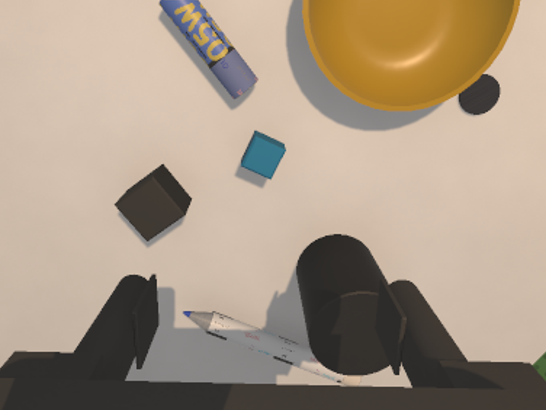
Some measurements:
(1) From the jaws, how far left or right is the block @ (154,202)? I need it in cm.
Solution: 6.4 to the left
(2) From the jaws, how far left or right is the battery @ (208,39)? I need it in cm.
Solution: 3.1 to the left
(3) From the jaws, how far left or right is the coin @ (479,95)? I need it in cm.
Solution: 12.8 to the right
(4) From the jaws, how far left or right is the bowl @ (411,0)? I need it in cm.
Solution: 8.1 to the right
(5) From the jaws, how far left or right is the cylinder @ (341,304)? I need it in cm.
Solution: 4.0 to the right
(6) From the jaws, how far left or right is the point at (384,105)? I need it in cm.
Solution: 6.4 to the right
